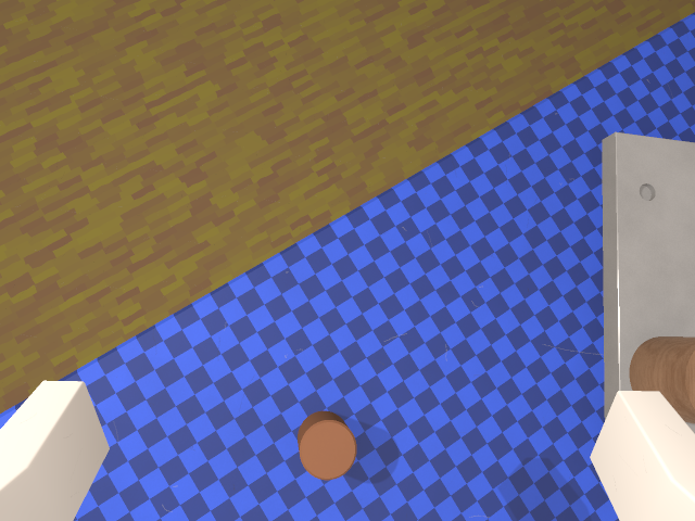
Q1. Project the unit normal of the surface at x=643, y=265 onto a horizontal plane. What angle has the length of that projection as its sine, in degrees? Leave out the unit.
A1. 0

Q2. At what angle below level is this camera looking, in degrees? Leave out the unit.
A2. 79

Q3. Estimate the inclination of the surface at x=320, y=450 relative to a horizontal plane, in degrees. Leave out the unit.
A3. 0

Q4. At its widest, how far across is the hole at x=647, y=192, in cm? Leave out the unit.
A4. 1

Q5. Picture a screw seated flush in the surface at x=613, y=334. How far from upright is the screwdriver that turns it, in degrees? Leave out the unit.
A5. 89

